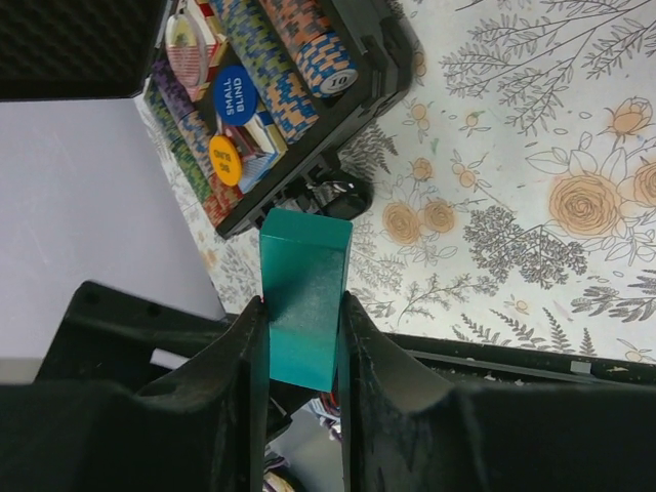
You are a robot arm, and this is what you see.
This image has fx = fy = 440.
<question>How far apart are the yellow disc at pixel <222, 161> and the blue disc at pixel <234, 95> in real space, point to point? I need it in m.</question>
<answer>Around 0.068 m, point to point.</answer>
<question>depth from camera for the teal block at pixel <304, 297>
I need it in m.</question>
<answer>Roughly 0.138 m from the viewpoint.</answer>
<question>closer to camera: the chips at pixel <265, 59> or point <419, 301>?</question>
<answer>The chips at pixel <265, 59> is closer to the camera.</answer>
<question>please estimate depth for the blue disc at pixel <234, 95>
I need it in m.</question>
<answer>Depth: 0.371 m.</answer>
